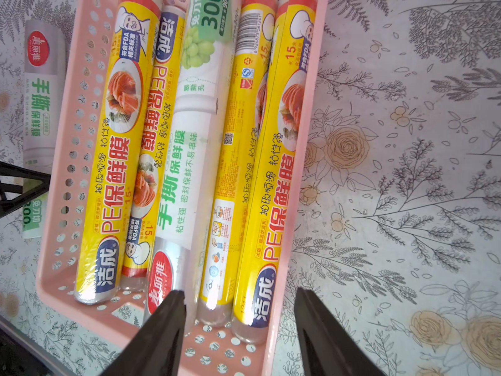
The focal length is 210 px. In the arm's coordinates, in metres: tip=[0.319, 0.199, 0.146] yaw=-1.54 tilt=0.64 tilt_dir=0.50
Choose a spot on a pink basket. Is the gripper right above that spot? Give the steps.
Pink basket: at (215, 354)
Where the gripper would land: (274, 256)
Gap right in the picture ≈ -0.048 m
Gap up in the picture ≈ -0.075 m
Picture right, in the arm's axes = (cos(yaw), sin(yaw)) = (cos(-1.54), sin(-1.54)) = (0.031, -1.000)
Picture up, in the arm's axes = (-sin(yaw), cos(yaw)) = (1.000, 0.031)
Move = gap right × picture right + gap up × picture up = -0.048 × (0.031, -1.000) + (-0.075) × (1.000, 0.031) = (-0.076, 0.046) m
Target = tip + move = (0.319, 0.199) + (-0.076, 0.046) = (0.243, 0.245) m
Length of the move = √((-0.076)² + 0.046²) = 0.089 m
Lined up (within 0.02 m)? 0.089 ≥ 0.02, so no
